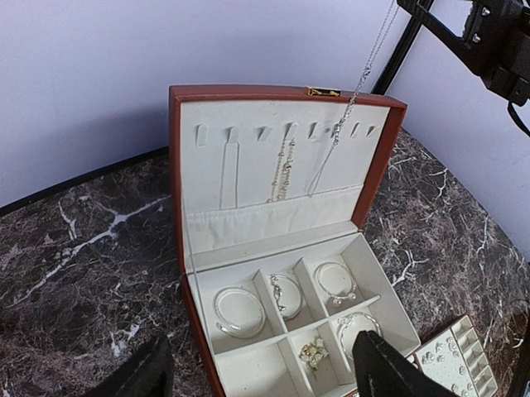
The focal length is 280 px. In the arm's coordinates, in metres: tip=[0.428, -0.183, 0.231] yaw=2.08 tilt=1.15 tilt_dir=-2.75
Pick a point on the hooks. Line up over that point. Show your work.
Hooks: pixel (289, 131)
Going straight down, the gripper lands at: (217, 381)
Error right in the image ≈ 0.033 m
Error up in the image ≈ 0.180 m
Image right, in the arm's axes = (cos(yaw), sin(yaw)) = (cos(2.08), sin(2.08)) = (-0.487, 0.873)
Image up, in the arm's axes = (-sin(yaw), cos(yaw)) = (-0.873, -0.487)
Move = error right × image right + error up × image up = 0.033 × (-0.487, 0.873) + 0.180 × (-0.873, -0.487) = (-0.173, -0.059) m
Goal = tip + move = (0.428, -0.183) + (-0.173, -0.059) = (0.255, -0.242) m
Length of the move = √((-0.173)² + (-0.059)²) = 0.183 m
Lined up already (within 0.02 m)? 0.183 ≥ 0.02, so no
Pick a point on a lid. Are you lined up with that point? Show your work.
Lid: pixel (240, 179)
Going straight down, the gripper lands at: (217, 381)
Error right in the image ≈ 0.000 m
Error up in the image ≈ 0.157 m
Image right, in the arm's axes = (cos(yaw), sin(yaw)) = (cos(2.08), sin(2.08)) = (-0.487, 0.873)
Image up, in the arm's axes = (-sin(yaw), cos(yaw)) = (-0.873, -0.487)
Move = error right × image right + error up × image up = 0.000 × (-0.487, 0.873) + 0.157 × (-0.873, -0.487) = (-0.137, -0.076) m
Goal = tip + move = (0.428, -0.183) + (-0.137, -0.076) = (0.291, -0.259) m
Length of the move = √((-0.137)² + (-0.076)²) = 0.157 m
Lined up (within 0.02 m)? 0.157 ≥ 0.02, so no
